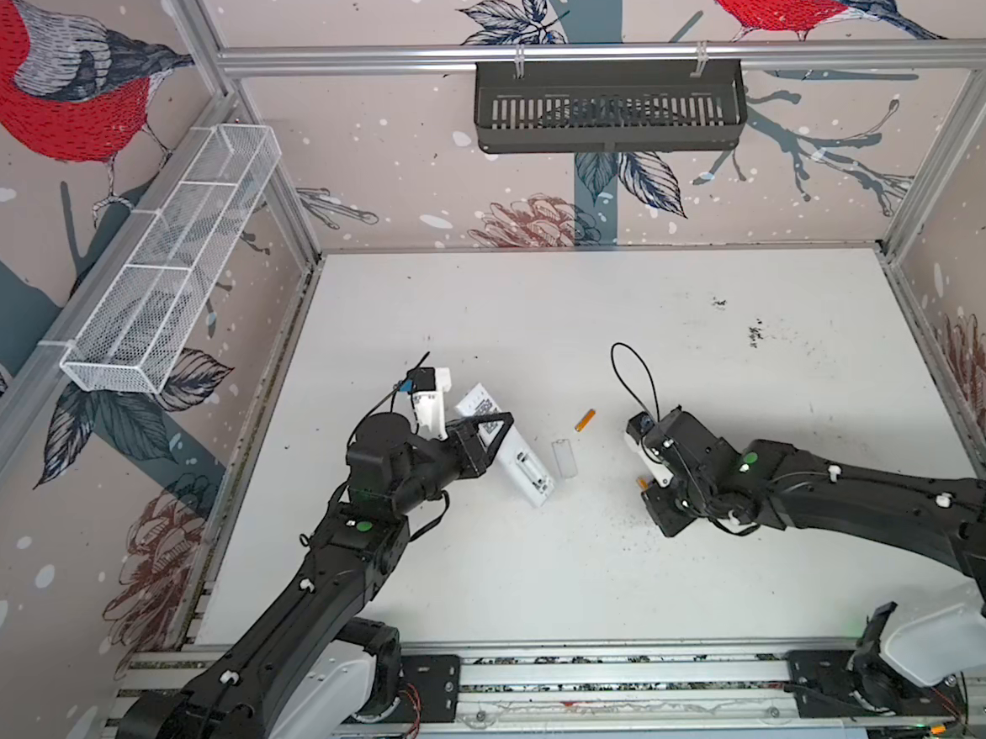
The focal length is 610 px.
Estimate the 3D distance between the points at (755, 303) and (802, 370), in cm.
15.7
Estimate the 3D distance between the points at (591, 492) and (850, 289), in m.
0.654
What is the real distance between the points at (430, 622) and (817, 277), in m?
0.906
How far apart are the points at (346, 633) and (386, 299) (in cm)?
65.3
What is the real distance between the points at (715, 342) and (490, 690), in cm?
64.5
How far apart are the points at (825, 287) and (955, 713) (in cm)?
69.6
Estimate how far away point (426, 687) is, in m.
0.745
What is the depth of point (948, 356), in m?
1.108
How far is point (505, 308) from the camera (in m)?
1.162
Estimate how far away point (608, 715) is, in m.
0.732
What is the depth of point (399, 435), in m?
0.648
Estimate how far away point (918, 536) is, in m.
0.493
